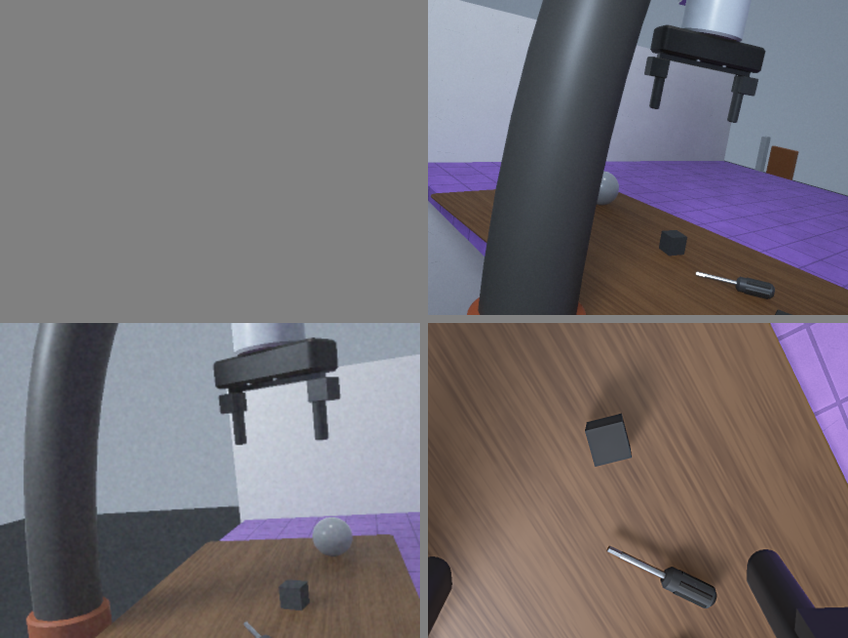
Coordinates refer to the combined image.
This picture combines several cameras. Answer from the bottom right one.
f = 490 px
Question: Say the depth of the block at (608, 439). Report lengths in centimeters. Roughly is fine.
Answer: about 31 cm

